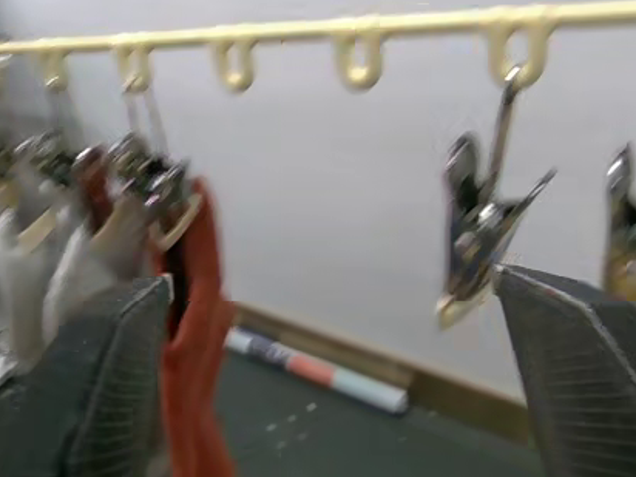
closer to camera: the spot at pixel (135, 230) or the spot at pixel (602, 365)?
the spot at pixel (602, 365)

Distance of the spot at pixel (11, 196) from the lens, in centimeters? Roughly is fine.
22 cm

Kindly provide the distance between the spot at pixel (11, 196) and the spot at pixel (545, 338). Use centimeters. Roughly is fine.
20 cm

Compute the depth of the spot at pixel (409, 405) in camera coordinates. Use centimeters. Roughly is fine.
127 cm

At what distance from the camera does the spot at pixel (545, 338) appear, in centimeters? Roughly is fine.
9 cm

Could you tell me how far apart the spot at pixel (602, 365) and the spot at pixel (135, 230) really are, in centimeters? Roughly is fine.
17 cm

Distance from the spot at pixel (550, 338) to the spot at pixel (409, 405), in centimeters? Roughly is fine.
123 cm

